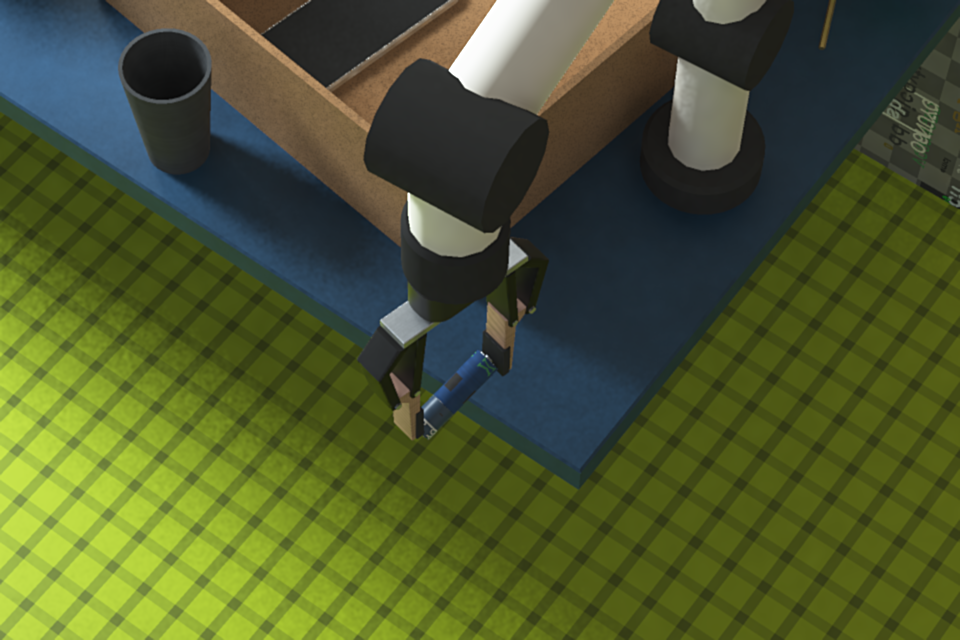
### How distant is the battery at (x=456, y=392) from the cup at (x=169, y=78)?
~0.43 m

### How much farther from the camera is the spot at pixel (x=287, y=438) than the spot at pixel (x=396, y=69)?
~0.51 m

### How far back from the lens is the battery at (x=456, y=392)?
~1.61 m

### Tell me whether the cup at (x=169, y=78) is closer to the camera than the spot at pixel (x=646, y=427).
yep

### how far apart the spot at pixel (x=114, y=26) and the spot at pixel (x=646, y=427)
~0.76 m

